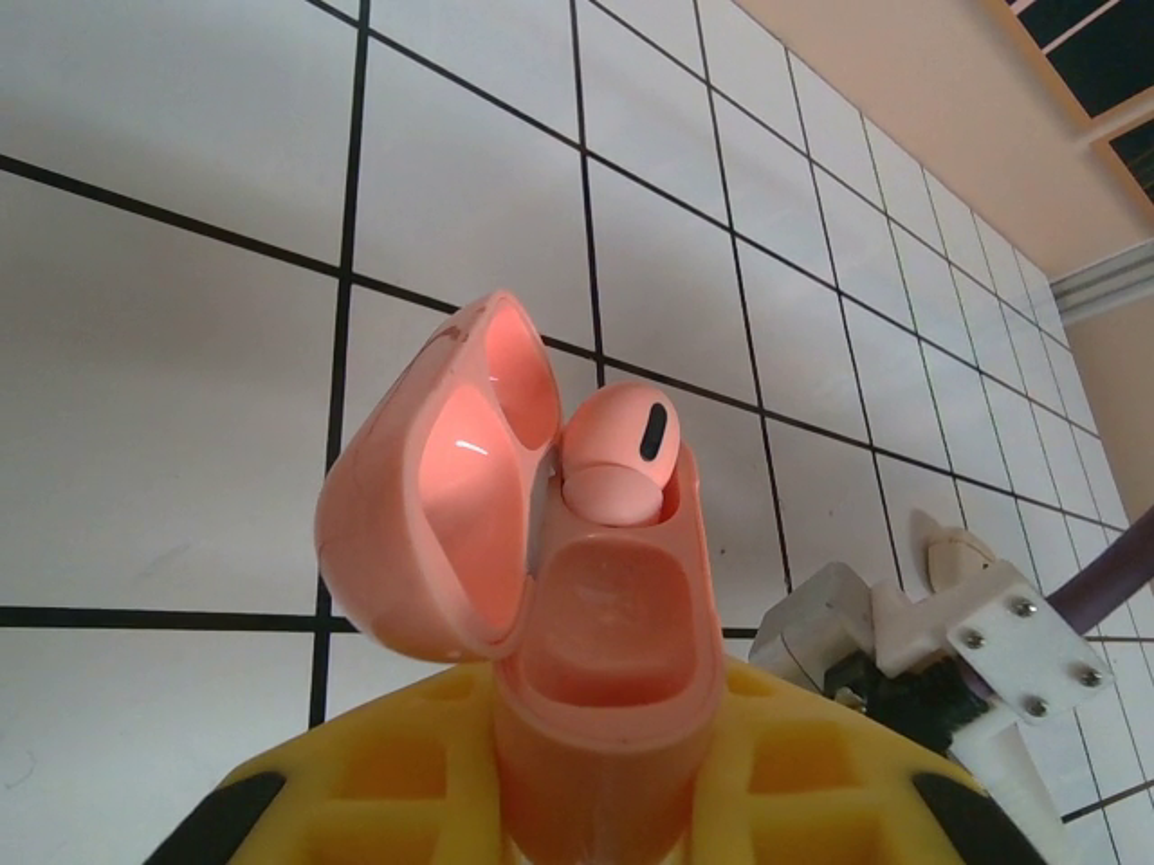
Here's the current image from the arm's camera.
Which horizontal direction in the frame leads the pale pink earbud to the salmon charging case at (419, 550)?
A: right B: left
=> B
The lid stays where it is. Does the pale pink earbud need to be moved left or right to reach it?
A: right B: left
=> B
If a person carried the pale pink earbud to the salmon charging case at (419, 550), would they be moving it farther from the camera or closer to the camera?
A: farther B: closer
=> B
